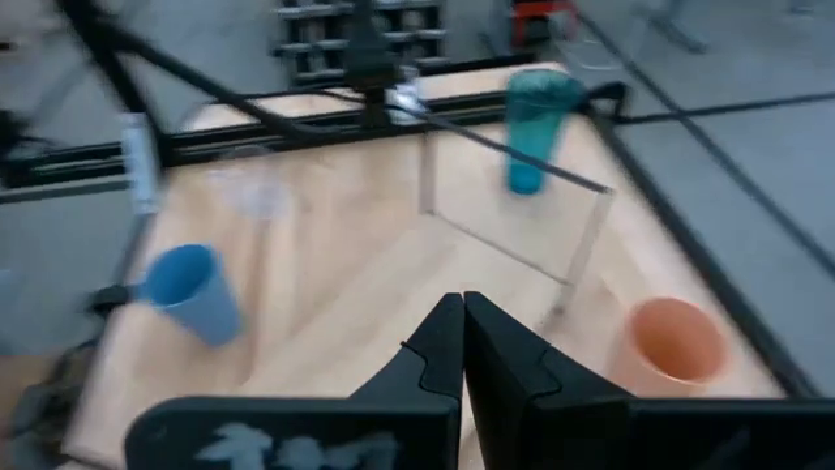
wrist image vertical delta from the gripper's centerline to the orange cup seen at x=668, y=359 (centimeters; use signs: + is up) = -18
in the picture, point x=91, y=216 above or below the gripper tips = above
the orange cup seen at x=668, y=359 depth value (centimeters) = 38
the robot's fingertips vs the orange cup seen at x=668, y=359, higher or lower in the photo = higher
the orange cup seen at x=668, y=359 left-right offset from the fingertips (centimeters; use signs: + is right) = 21
